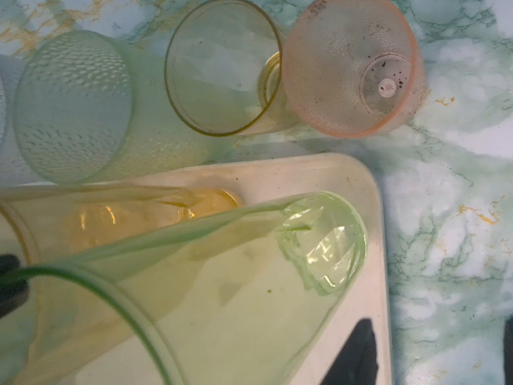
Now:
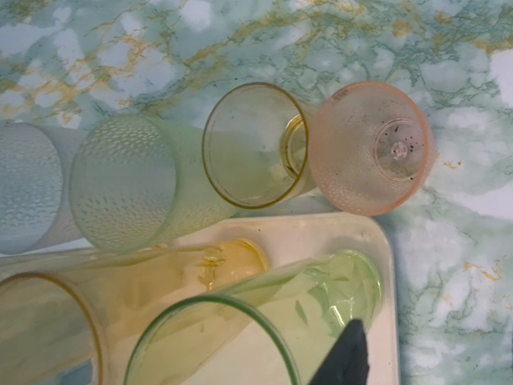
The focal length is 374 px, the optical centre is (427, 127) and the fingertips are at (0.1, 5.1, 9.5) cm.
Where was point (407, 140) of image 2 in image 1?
[396, 76]
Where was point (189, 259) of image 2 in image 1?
[153, 197]
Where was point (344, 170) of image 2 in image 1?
[325, 100]
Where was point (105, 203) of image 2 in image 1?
[55, 131]
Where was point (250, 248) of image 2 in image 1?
[227, 196]
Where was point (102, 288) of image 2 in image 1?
[42, 211]
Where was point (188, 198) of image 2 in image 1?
[148, 125]
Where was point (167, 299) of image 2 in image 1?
[123, 232]
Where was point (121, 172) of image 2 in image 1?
[72, 96]
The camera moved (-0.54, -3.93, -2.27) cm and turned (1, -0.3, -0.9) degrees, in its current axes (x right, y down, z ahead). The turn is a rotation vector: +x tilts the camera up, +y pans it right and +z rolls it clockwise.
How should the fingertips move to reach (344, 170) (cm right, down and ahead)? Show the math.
In image 1: (325, 100)
Lens distortion: small
With the camera's turn undone = (325, 100) rotated by (-1, 0.3, 0.9) degrees = (328, 105)
Disparity in y = 105 - 170 = -65 px
Pixels from centre = 105 - 127 = -22 px
Depth = (focal length · move down - pixels from centre · move ahead) / disparity = (374 · (-3.93) - (-22) · (-2.27)) / (-65) = (-1469.82 - 49.94) / (-65) = -1519.76 / (-65) = 23.4 cm
Right of the camera ≈ -5.2 cm
Down from the camera ≈ 2.5 cm
Offset = (right, down, depth) - fingertips = (-5.2, 2.5, 23.4) - (0.1, 5.1, 9.5) = (-5.3, -2.6, 13.9) cm
Would the fingertips close on that exact spot? no
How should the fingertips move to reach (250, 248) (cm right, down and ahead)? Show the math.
In image 1: (227, 196)
Lens distortion: small, but non-square pixels can throw off triangulation
Depth ≈ 29.6 cm
Right of the camera ≈ -14.1 cm
Down from the camera ≈ 9.0 cm
Offset = (right, down, depth) - fingertips = (-14.1, 9.0, 29.6) - (0.1, 5.1, 9.5) = (-14.2, 3.9, 20.1) cm
Would the fingertips close on that exact spot? no
